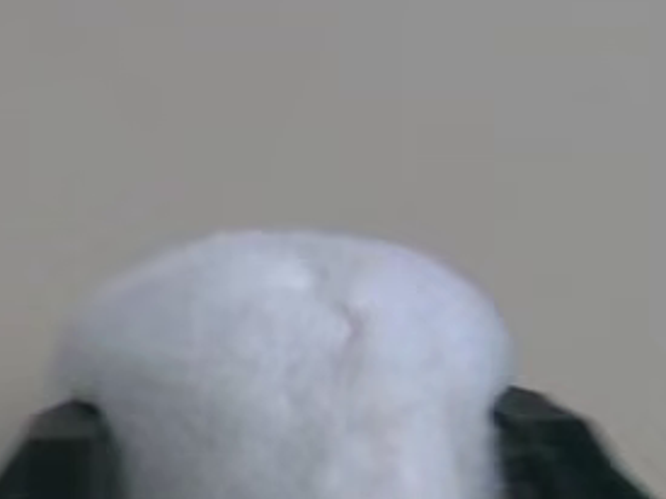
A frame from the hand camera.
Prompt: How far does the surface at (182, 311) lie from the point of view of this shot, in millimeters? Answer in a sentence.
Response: The depth of the surface at (182, 311) is 88 millimeters.

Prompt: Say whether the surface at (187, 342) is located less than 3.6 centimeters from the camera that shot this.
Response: No.

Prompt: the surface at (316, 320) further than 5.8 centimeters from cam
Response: Yes.

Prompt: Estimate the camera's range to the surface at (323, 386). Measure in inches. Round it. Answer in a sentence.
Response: From the lens, the surface at (323, 386) is about 3 inches away.

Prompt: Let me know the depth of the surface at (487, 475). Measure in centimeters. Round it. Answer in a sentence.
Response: The z-distance from the camera to the surface at (487, 475) is 8 centimeters.

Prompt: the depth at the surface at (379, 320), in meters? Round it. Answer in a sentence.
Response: The distance between the lens and the surface at (379, 320) is 0.08 meters.

